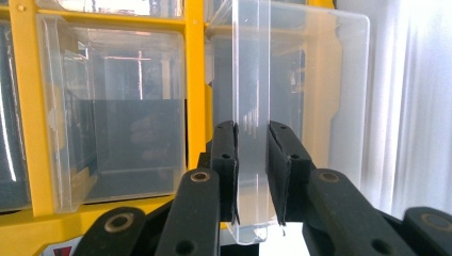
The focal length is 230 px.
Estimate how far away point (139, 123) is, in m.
0.160
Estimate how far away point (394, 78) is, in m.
0.140
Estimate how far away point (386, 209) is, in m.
0.149
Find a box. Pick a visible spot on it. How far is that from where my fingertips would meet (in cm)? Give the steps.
Where the fingertips would meet: at (246, 143), depth: about 11.4 cm
Box: at (113, 68), depth: about 15.1 cm
Forward = object depth - fingertip depth = 15.1 - 11.4 = 3.7 cm
Right of the fingertips: about -8.4 cm
Down from the fingertips: about -4.6 cm
Total distance = sqrt(forward^2 + right^2 + down^2) = sqrt(3.7^2 + (-8.4)^2 + (-4.6)^2) = 10.3 cm
